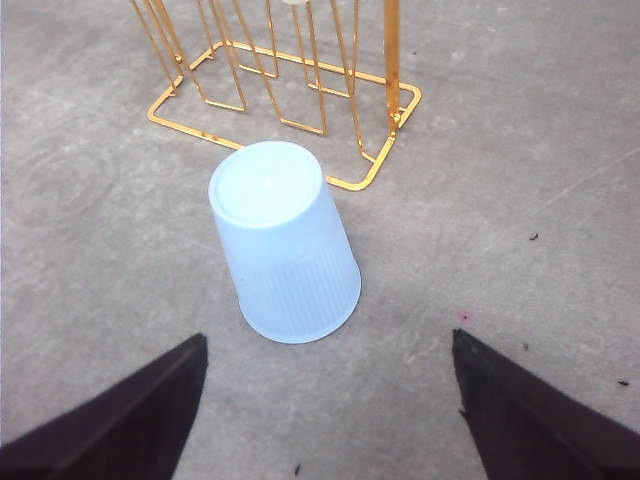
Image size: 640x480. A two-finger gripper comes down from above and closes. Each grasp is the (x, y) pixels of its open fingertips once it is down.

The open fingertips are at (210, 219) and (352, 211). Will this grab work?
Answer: Yes

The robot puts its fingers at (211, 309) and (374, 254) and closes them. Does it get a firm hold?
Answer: No

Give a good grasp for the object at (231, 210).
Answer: [[205, 257], [354, 205]]

